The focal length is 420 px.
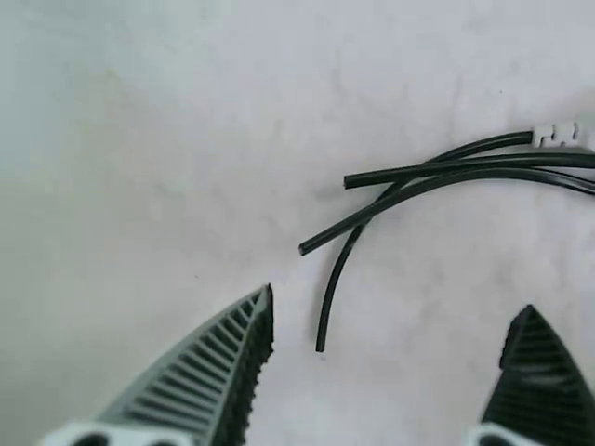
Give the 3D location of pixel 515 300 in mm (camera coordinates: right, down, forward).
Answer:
(83, 29, 162)

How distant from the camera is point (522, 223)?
0.16 metres

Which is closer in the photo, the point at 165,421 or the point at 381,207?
the point at 165,421

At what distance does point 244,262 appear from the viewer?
166 millimetres

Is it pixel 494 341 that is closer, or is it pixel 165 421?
pixel 165 421

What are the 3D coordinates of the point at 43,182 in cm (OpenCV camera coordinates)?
(-10.3, -1.7, 17.0)

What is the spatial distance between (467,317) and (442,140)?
6.9 cm

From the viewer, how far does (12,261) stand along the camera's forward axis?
17.1 cm

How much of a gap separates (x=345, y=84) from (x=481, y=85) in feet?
0.17

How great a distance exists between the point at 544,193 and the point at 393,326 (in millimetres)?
77

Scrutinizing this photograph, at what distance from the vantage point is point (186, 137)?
16.8 cm

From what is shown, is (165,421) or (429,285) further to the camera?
(429,285)

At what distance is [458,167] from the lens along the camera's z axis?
156mm

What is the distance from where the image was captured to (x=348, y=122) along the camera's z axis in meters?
0.17

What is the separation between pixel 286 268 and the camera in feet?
0.54

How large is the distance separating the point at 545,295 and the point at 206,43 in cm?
16.5

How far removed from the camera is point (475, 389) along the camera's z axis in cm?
16.2

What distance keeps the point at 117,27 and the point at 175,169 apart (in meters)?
0.06

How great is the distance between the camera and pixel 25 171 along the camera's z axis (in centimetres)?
17.1

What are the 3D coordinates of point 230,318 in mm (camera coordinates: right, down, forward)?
(-18, 24, 110)

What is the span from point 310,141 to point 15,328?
141 millimetres
